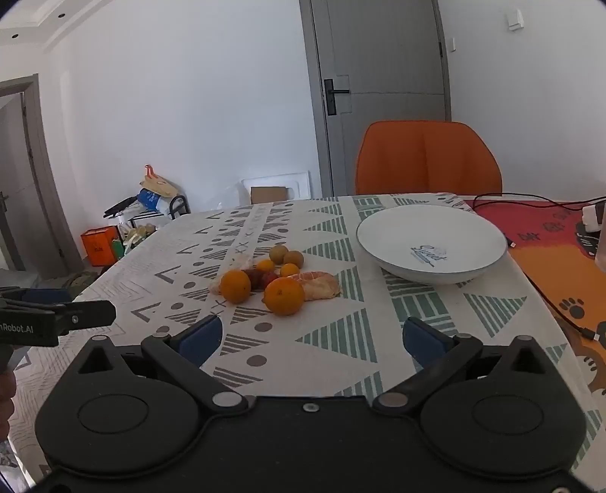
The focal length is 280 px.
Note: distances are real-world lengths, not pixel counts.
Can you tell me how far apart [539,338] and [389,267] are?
0.614 feet

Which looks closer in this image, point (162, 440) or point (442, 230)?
point (162, 440)

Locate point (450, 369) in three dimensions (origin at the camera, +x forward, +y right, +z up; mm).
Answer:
(66, 38, -33)

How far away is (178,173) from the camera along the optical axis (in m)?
1.84

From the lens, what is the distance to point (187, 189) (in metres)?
1.90

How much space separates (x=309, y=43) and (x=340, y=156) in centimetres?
76.4

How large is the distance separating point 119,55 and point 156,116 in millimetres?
696

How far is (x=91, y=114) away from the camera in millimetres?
1614

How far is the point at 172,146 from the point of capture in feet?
5.74

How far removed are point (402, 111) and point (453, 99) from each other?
345 millimetres

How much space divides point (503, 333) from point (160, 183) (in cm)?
208.3

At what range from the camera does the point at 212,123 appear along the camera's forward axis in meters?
1.67

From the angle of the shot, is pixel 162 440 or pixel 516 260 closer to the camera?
pixel 162 440

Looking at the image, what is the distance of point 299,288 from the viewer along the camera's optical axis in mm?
293

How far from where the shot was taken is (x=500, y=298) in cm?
26.7

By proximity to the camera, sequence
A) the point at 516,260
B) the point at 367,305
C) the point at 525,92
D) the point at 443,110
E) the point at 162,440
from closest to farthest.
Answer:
1. the point at 162,440
2. the point at 367,305
3. the point at 516,260
4. the point at 525,92
5. the point at 443,110

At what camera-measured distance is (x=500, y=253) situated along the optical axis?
0.28m

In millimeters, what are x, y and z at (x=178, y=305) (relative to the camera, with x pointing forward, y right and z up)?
(333, -171, -72)

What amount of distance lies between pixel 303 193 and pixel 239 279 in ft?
5.13

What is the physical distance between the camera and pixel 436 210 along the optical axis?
1.372 ft

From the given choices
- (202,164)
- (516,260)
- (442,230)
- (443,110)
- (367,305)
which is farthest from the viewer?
(202,164)

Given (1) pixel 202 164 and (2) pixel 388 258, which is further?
(1) pixel 202 164

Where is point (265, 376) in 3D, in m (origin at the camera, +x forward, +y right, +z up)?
(0.228, -0.039, -0.110)
